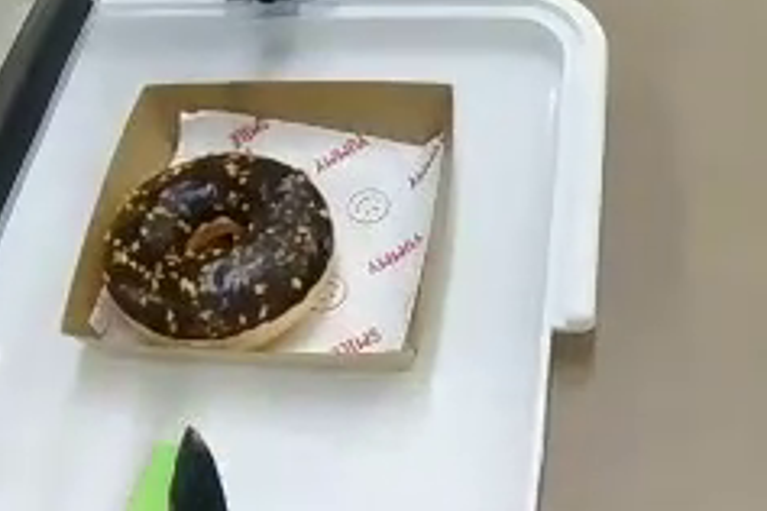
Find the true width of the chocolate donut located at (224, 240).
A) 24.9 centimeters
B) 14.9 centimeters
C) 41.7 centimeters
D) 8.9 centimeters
D
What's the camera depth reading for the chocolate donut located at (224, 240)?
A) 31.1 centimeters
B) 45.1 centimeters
B
